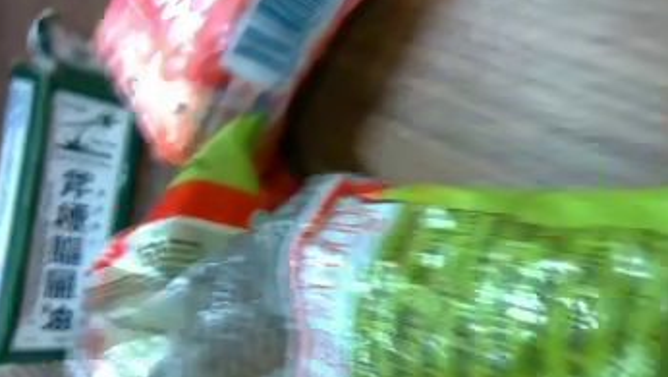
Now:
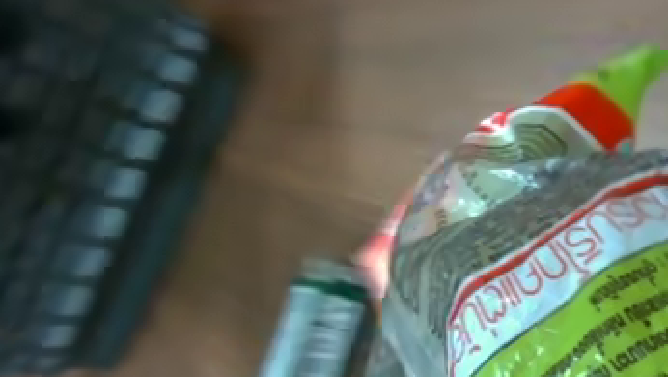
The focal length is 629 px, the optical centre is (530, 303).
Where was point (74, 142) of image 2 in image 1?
out of view
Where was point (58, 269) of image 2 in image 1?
out of view
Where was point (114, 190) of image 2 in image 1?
out of view
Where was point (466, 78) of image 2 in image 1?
out of view
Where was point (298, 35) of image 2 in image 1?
out of view
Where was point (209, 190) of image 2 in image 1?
out of view
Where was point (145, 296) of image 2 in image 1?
out of view
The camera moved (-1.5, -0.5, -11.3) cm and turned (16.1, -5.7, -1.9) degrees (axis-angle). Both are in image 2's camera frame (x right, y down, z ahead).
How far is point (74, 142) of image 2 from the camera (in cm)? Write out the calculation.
Same point in image 1: out of view, so can't triangulate
Estimated depth ≈ 48.4 cm
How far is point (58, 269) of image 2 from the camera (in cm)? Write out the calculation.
Same point in image 1: out of view, so can't triangulate
Estimated depth ≈ 50.3 cm
